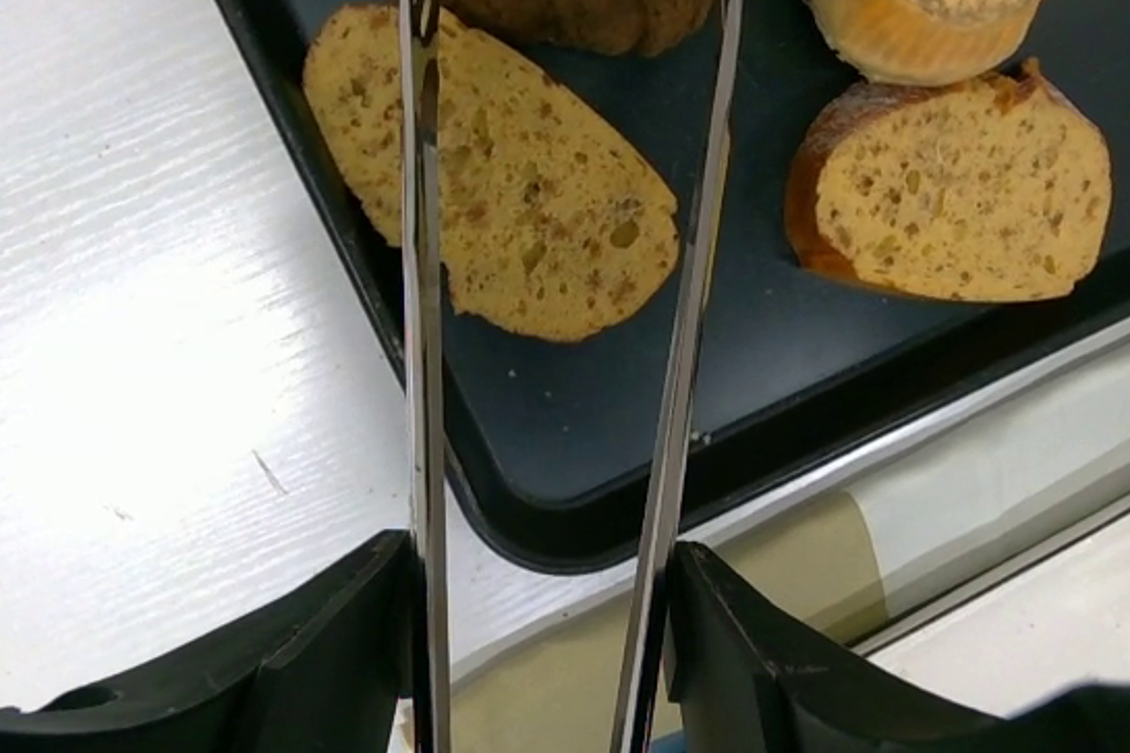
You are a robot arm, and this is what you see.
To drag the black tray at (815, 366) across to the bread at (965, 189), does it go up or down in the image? Up
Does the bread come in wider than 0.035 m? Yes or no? Yes
